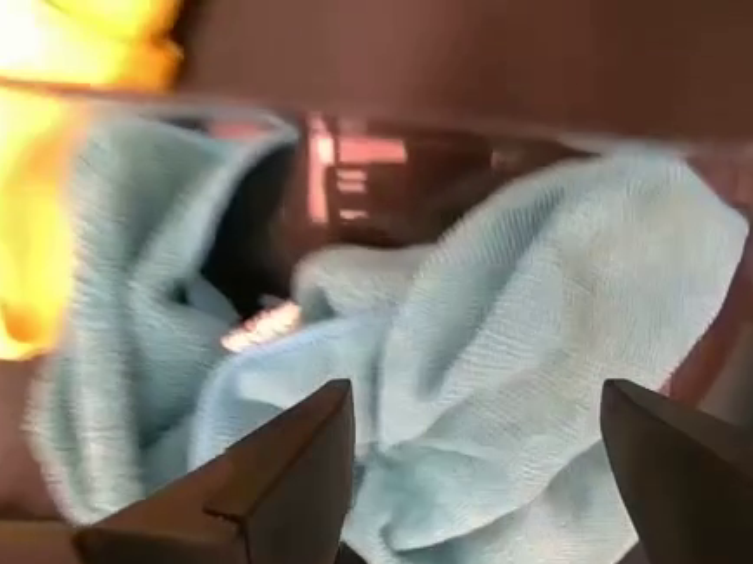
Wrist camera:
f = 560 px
Q: gripper has to go left to reach the teal towel seen at column 528, row 365?
A: No
Q: The teal towel seen at column 528, row 365: still ahead of the fingertips after they advance 30mm in the direction they face?
A: Yes
